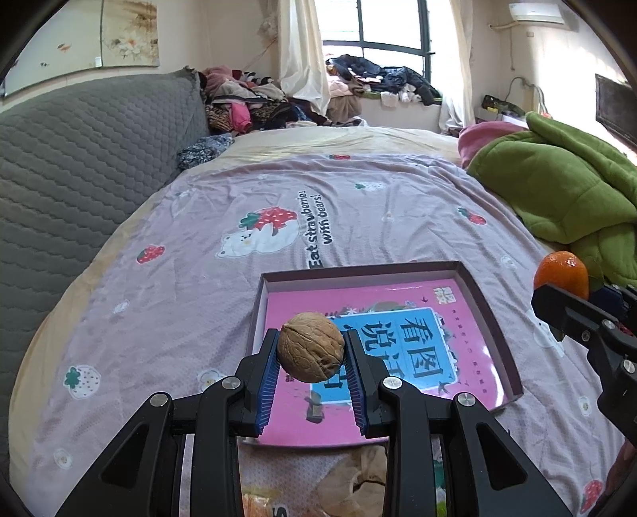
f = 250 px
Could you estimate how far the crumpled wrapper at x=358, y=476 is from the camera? Depth: 14.2 centimetres.
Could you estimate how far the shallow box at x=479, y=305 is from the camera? Depth: 28.0 centimetres.
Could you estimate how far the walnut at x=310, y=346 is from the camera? Depth: 9.7 centimetres.
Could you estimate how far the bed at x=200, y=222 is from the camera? Depth: 49.9 centimetres.
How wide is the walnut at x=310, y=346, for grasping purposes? Roughly 2.9 centimetres.
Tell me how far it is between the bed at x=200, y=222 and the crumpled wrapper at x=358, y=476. 53.5 centimetres or so.
